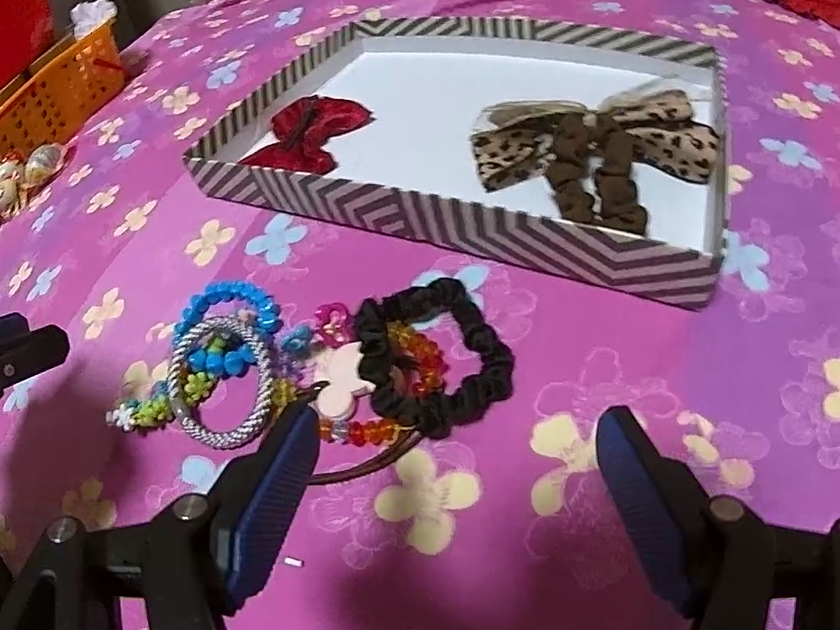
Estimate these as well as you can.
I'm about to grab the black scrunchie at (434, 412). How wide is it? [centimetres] ~5.4 centimetres
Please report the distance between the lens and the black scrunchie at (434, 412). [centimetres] ~17.2 centimetres
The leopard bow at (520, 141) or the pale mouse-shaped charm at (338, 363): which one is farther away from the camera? the leopard bow
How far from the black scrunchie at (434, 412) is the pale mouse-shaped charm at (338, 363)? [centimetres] ~5.0 centimetres
